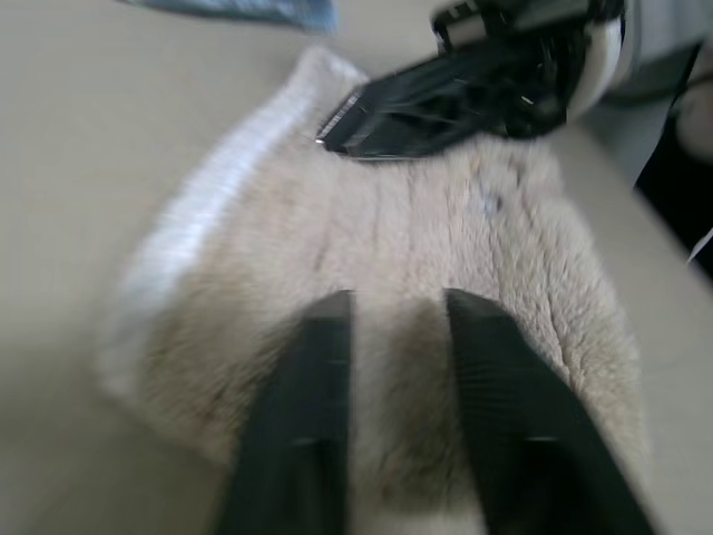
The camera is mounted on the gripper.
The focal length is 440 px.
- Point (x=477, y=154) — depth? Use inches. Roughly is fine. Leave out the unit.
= 7
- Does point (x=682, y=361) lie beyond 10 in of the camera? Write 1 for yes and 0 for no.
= 0
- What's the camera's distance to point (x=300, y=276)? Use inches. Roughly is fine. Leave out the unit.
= 4
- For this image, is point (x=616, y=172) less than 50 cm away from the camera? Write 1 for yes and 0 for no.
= 1
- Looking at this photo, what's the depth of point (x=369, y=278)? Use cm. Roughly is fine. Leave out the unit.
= 12
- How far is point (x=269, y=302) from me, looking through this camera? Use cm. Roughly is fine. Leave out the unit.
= 10
